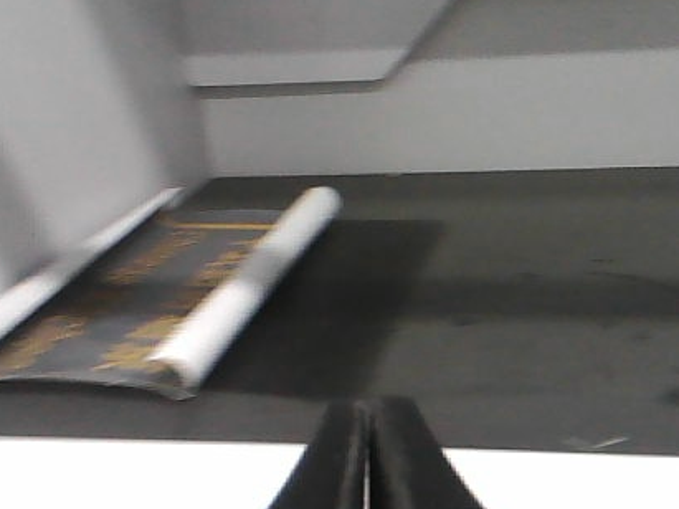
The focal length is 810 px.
- From the camera, how far is the spot at pixel (600, 366)?
- approximately 53.2 cm
- Would you say the spot at pixel (364, 501) is behind the spot at pixel (227, 286), depth-wise, from the camera's view?
- no
- Would you say the spot at pixel (673, 164) lies more than 46 cm from where the camera is?
- yes
- Give the depth of the spot at pixel (12, 301) relative to the camera.
- approximately 60.7 cm
- How much extra distance from the camera does the spot at pixel (420, 139) have compared with the spot at pixel (246, 281)?
- approximately 46.6 cm
- For the log: distance between the spot at pixel (227, 286) and the spot at pixel (673, 164)?
- approximately 69.6 cm
